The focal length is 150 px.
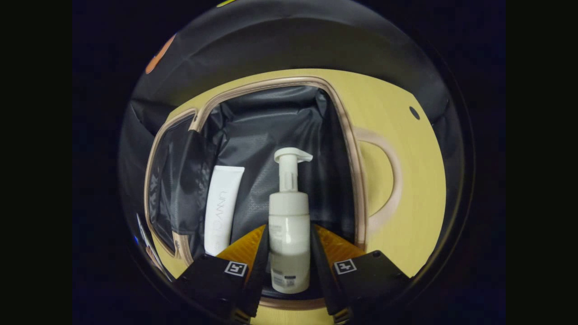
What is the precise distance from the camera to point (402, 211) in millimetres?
219

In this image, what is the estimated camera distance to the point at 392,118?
0.28 metres

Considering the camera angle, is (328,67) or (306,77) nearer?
(306,77)

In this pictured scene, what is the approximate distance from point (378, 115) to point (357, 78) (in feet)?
0.60

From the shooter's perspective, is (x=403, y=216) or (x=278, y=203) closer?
(x=278, y=203)

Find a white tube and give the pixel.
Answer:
(222, 210)

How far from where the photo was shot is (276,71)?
363 mm

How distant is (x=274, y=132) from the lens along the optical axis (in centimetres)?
26.5

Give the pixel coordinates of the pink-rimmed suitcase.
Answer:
[356,180]

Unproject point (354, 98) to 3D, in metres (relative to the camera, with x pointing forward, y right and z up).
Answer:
(0.301, 0.175, 0.227)

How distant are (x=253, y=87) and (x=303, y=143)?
0.15 meters

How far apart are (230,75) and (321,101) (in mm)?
413

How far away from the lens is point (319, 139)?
24.1cm

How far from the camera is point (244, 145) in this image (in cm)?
26.7

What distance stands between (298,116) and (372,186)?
0.683ft

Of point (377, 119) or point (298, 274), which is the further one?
point (377, 119)

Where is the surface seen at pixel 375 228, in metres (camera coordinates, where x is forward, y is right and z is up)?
(0.221, 0.163, -0.108)

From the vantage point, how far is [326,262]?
8.1 centimetres

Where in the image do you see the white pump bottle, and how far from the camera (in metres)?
(289, 226), 0.113 metres

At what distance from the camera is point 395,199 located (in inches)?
8.99
